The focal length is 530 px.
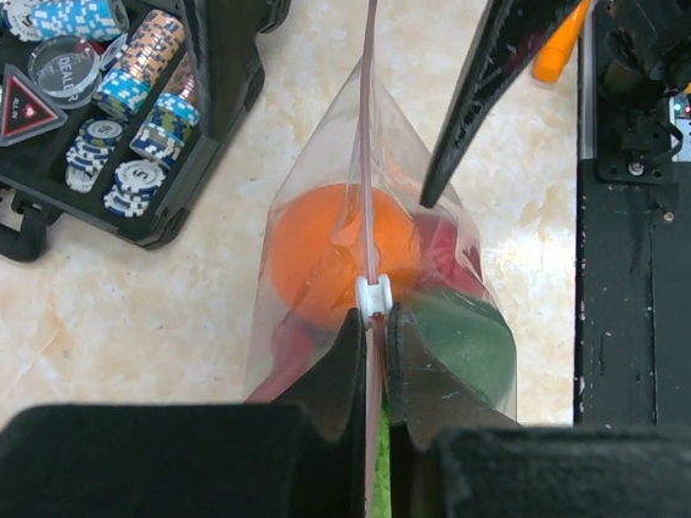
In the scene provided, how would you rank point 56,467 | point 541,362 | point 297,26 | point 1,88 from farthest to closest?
point 297,26 > point 1,88 > point 541,362 > point 56,467

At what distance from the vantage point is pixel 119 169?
45.3 cm

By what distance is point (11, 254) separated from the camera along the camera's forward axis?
0.48 m

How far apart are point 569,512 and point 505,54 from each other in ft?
0.37

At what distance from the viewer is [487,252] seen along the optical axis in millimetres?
468

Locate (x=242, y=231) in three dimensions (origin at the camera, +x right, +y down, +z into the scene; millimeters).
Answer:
(-93, -25, 489)

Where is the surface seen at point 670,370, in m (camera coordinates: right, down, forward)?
(0.276, 0.094, 0.425)

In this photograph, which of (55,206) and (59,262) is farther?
(59,262)

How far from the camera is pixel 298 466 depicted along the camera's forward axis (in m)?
0.03

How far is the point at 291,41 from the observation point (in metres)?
0.54

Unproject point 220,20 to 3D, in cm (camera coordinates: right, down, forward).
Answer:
(-3.3, -6.4, 14.1)

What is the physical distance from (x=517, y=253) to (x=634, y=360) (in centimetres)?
13.4

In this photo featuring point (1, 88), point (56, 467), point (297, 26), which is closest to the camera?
point (56, 467)

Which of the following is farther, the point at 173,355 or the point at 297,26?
the point at 297,26

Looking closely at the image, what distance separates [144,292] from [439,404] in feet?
1.45

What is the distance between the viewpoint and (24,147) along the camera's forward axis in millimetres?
481

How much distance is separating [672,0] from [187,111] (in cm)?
38.6

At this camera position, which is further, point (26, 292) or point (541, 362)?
point (26, 292)

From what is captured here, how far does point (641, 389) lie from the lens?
1.399ft

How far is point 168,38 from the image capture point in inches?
18.59

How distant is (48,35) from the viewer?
47.6 centimetres

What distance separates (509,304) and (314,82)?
0.938 ft

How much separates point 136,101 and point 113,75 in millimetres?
27
